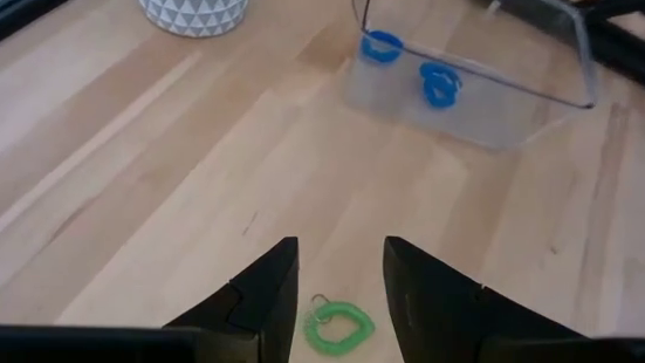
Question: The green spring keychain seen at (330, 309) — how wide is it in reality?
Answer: roughly 5.3 centimetres

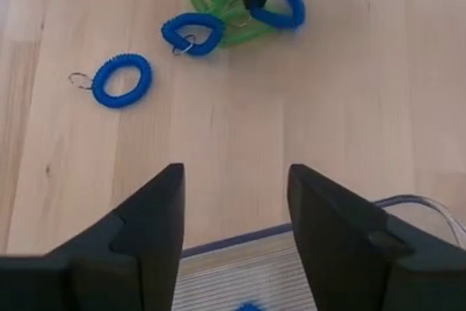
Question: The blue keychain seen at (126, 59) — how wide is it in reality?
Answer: roughly 5.5 centimetres

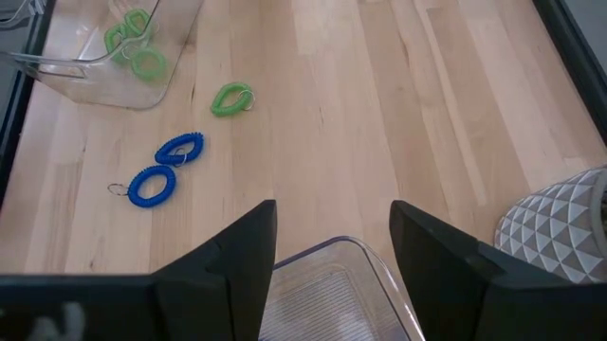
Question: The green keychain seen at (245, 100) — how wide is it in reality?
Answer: roughly 5.4 centimetres

